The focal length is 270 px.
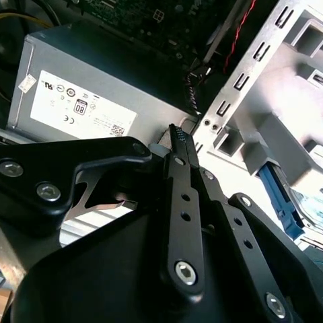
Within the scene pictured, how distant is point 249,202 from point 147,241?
5.6 centimetres

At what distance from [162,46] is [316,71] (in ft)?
0.60

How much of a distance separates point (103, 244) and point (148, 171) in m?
0.05

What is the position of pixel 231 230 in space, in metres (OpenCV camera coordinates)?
(0.022, 0.022, 0.086)

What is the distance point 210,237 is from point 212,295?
2.4 centimetres

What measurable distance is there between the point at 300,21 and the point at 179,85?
14.9 centimetres

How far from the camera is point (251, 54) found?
170mm

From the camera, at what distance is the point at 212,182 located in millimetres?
121

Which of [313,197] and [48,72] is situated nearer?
[48,72]

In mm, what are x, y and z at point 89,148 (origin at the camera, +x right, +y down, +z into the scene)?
(-27, -5, 99)

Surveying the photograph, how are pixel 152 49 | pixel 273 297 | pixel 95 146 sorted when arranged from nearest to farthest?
pixel 273 297, pixel 95 146, pixel 152 49

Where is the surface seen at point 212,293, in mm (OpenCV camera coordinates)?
(13, 34, 69)

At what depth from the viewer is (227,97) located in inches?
7.33

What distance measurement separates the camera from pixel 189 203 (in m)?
0.09

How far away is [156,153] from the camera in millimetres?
130

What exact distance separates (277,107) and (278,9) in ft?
0.73

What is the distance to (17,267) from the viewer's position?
6.2 cm

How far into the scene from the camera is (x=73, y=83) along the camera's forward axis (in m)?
0.20

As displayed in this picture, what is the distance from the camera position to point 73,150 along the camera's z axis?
9.4 cm

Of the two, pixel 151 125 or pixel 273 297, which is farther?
pixel 151 125

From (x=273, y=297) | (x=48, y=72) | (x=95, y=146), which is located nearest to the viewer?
(x=273, y=297)

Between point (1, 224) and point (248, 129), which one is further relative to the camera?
point (248, 129)

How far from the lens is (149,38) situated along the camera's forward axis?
30.8 cm
